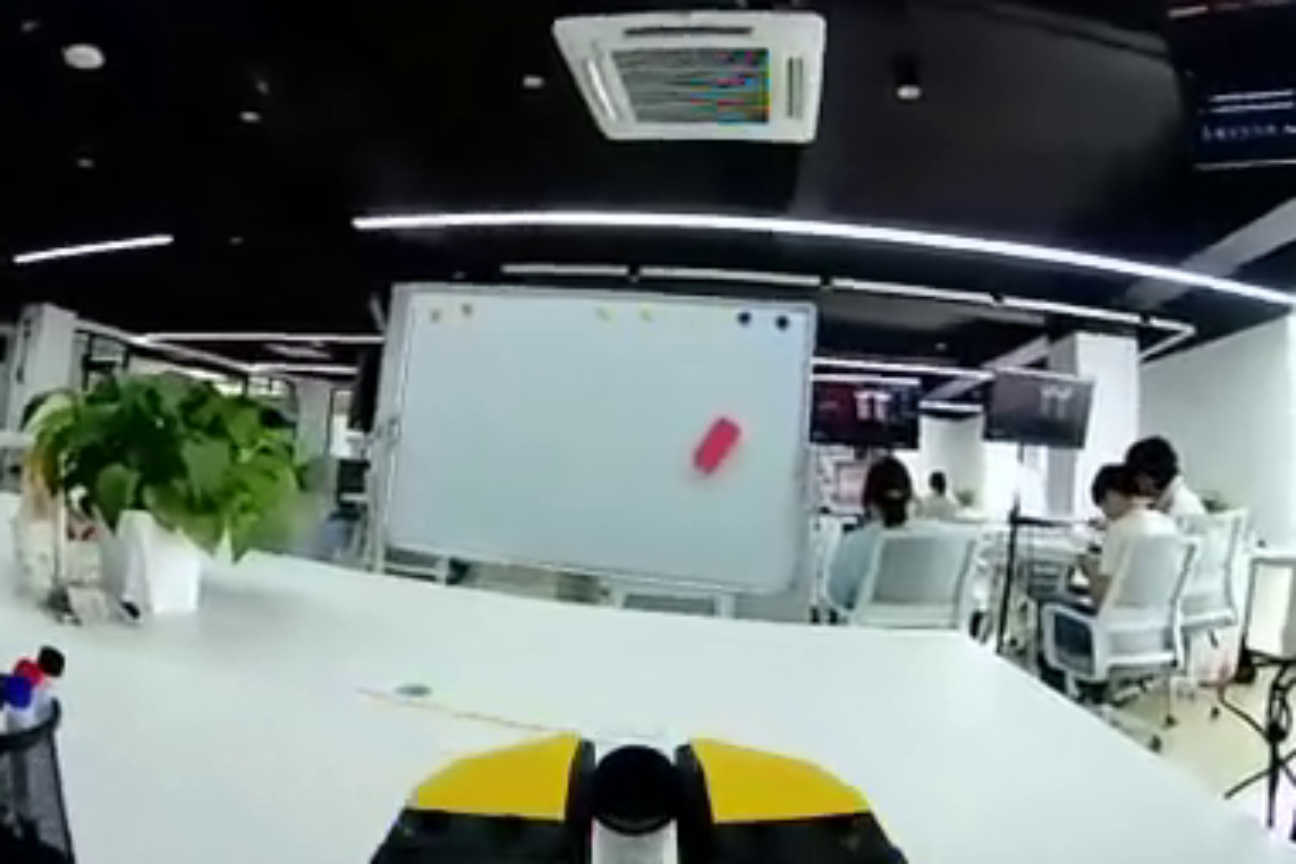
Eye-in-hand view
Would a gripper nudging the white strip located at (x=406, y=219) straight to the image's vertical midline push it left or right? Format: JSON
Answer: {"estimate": "right"}
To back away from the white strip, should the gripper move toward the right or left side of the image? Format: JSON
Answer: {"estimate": "right"}
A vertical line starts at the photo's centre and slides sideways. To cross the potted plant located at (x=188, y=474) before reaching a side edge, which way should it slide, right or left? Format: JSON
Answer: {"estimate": "left"}
